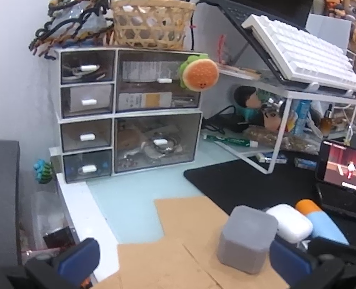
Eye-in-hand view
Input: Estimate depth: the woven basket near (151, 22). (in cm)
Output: 29.8cm from the camera.
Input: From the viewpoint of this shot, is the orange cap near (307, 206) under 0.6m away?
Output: Yes
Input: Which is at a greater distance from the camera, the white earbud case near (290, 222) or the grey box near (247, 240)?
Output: The white earbud case, it's more distant.
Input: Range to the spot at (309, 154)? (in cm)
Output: Estimated at 51.2cm.
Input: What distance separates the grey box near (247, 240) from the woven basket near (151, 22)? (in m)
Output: About 0.265m.
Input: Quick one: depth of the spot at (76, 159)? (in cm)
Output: The spot at (76, 159) sits about 33.3cm away.
